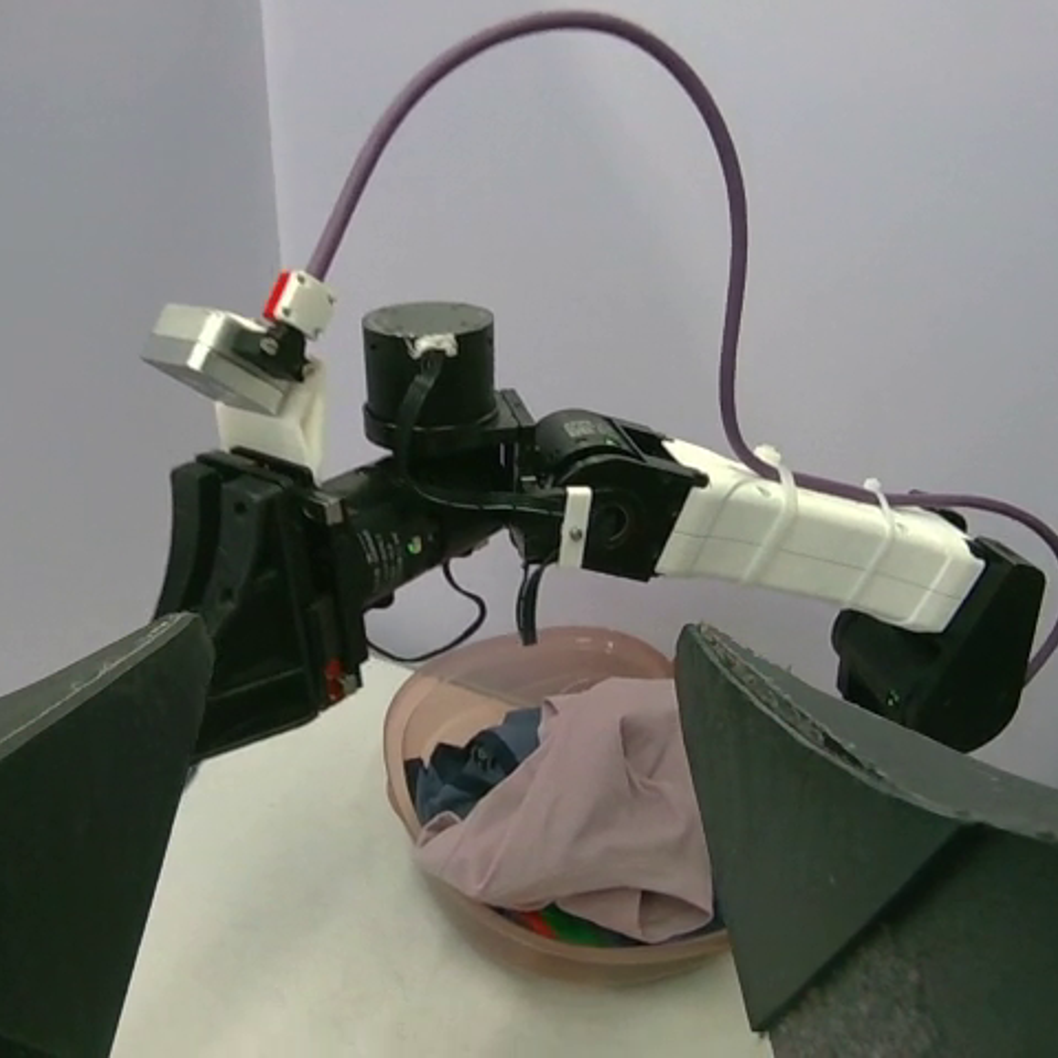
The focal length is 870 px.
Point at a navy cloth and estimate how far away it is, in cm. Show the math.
Pixel: (459, 776)
Edge pixels: (414, 799), (538, 741)
Span in the image = √((538 - 414)² + (799 - 741)²) = 137 px
Real span ≈ 12.7 cm
Depth = focal length · real span / span in the image = 870 · 12.7 / 137 = 80.6 cm
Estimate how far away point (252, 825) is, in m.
0.891
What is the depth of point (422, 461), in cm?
37.2
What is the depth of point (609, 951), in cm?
64.8
